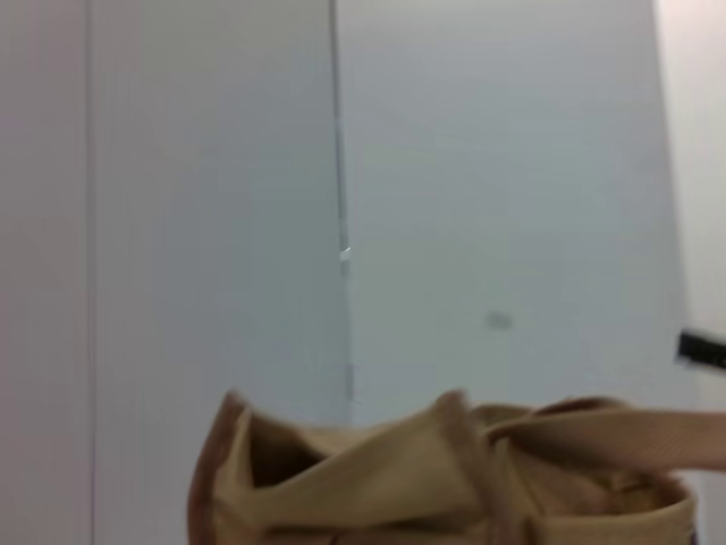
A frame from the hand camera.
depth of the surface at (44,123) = 55.0 cm.
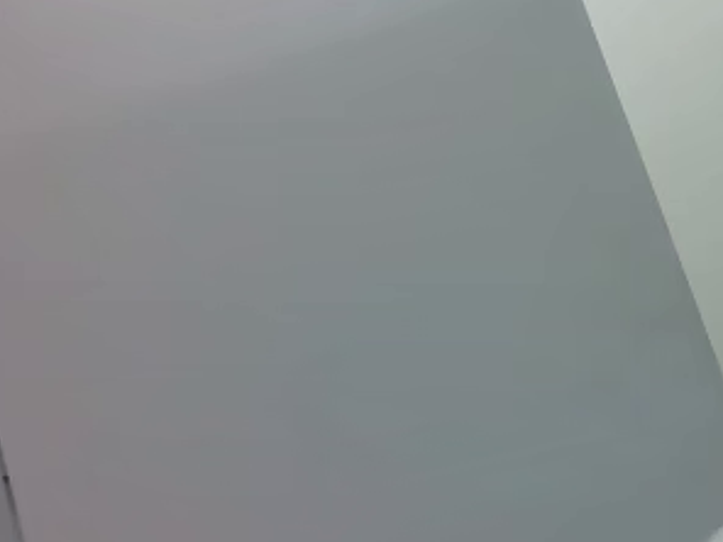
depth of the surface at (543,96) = 86.2 cm.
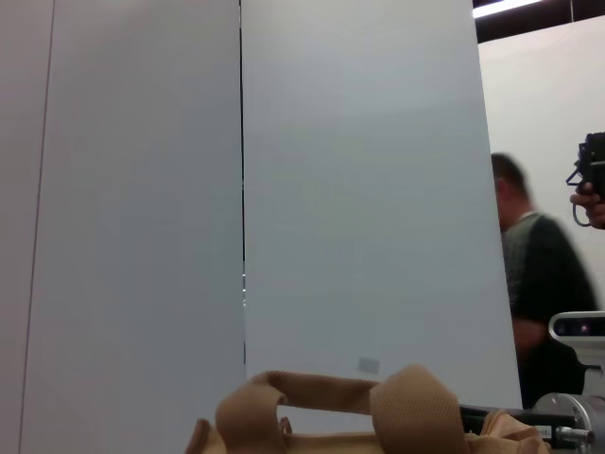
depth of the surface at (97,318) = 68.9 cm.
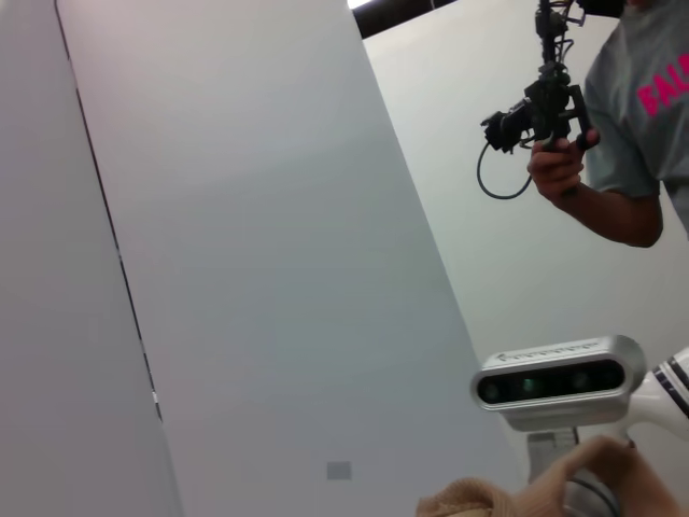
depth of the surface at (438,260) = 84.1 cm.
